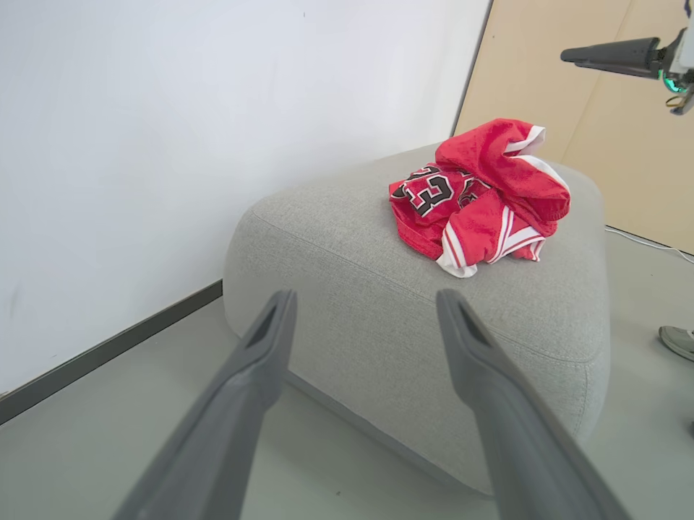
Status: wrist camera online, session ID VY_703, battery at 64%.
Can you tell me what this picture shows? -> A crumpled red jersey with white trim lies on a grey padded seat beside a white wall, with two grey gripper fingers in the foreground and part of another dark gripper at the upper right.
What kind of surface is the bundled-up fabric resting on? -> A grey upholstered ottoman or seat
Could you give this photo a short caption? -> Red jersey crumpled on a grey ottoman
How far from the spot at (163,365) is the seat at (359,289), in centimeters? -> 43.0
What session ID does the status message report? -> VY_703
